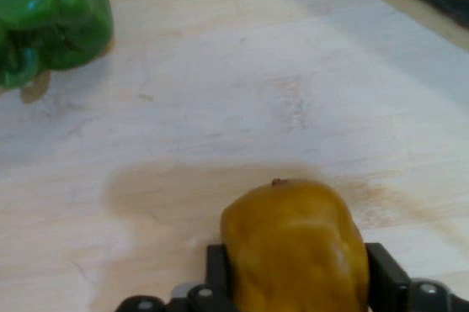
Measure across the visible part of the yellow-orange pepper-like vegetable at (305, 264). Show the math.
Physical size ~ 4.3 cm
Edge pixels: (231, 266), (368, 263)
Apparent size = sqrt((368 - 231)**2 + (266 - 263)**2) = 137 px
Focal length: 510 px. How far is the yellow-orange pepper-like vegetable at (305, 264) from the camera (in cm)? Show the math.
Distance = focal length * physical size / apparent size = 510 * 4.3 / 137 = 16.0 cm
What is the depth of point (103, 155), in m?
0.221
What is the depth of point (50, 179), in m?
0.224
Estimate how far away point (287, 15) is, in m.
0.214
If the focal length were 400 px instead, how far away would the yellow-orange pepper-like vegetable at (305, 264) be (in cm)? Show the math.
Distance = focal length * physical size / apparent size = 400 * 4.3 / 137 = 12.6 cm
